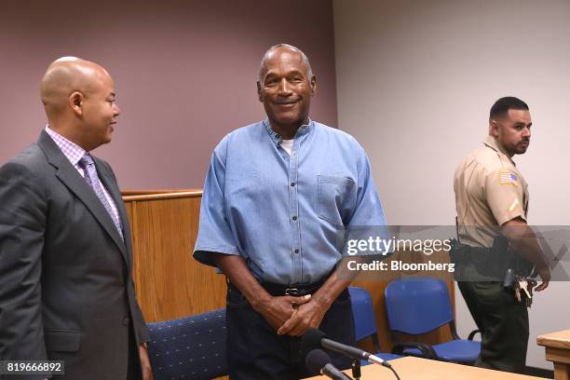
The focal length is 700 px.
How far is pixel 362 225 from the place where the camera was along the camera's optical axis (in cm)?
254

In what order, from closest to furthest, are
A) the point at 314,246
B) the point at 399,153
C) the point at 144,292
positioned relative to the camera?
the point at 314,246 → the point at 144,292 → the point at 399,153

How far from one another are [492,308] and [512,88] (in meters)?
2.65

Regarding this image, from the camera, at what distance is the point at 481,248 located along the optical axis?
4078 millimetres

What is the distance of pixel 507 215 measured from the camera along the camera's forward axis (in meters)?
3.87

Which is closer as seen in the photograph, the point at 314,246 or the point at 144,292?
the point at 314,246

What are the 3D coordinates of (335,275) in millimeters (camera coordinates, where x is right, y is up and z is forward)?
(176, -295, 2426)

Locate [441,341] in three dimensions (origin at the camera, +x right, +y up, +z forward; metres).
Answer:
(1.15, -1.11, 5.15)

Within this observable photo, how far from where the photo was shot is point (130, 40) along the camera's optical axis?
6277 mm

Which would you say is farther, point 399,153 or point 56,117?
point 399,153

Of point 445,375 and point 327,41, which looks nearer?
point 445,375

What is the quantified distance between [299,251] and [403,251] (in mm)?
2723

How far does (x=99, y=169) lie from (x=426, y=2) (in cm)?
501

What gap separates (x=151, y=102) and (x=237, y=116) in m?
0.97

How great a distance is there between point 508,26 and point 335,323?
4.39 meters

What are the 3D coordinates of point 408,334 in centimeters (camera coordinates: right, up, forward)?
(88, -104, 501)

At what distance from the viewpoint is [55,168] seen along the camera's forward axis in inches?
85.8

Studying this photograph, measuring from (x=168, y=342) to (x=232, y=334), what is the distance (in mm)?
317

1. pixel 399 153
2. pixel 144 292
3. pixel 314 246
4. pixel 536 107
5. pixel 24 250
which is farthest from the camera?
pixel 399 153

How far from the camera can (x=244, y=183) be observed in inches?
97.2

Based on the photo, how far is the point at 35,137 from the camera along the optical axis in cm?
582

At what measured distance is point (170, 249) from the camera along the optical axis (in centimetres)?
401

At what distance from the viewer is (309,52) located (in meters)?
7.54
